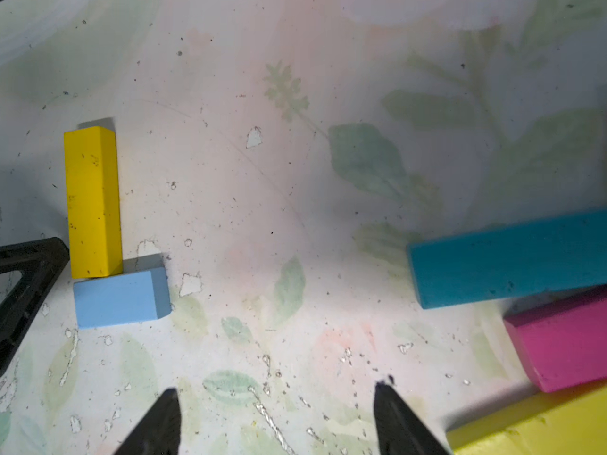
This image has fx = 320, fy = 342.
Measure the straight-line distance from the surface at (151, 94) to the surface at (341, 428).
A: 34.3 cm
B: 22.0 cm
B
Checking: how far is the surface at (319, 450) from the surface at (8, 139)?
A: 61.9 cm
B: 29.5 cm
B
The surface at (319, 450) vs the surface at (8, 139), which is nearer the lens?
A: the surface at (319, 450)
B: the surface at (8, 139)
A
